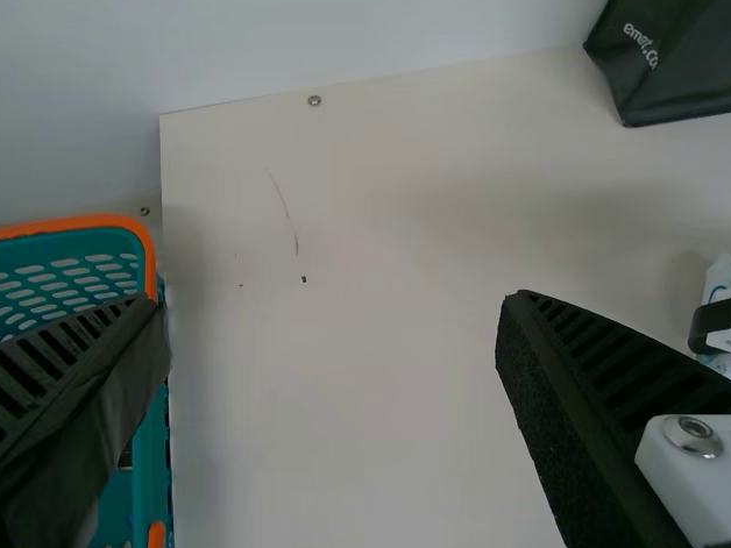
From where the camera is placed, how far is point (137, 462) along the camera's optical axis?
305 mm

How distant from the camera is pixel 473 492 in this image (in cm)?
34.9

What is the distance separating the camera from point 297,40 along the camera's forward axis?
1.435 ft

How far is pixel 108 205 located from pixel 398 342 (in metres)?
0.449

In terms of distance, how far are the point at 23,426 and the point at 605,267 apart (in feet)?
1.442

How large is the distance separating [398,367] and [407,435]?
5.5 centimetres

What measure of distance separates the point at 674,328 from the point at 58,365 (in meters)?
0.449

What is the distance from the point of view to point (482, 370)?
0.382 m

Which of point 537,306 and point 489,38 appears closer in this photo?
point 537,306

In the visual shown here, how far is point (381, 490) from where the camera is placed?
35.1 centimetres

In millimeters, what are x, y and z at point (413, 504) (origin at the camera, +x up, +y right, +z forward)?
(-175, 37, 347)

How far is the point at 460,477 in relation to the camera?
13.90 inches

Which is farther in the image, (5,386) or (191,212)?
(191,212)

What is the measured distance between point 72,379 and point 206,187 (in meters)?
0.404

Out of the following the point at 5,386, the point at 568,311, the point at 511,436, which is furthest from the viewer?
the point at 511,436

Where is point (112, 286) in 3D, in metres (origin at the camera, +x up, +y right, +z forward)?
(-0.014, -0.272, 0.484)

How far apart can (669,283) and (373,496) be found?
31.8 centimetres

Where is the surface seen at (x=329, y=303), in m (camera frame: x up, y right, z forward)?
(-0.026, -0.032, 0.407)

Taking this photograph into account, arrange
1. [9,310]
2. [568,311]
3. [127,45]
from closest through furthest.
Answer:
[568,311], [127,45], [9,310]

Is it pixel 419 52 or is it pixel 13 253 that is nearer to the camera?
pixel 13 253

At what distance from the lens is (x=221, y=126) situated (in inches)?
18.86

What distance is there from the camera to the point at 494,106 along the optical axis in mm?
481

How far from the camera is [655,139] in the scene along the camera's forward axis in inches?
18.13
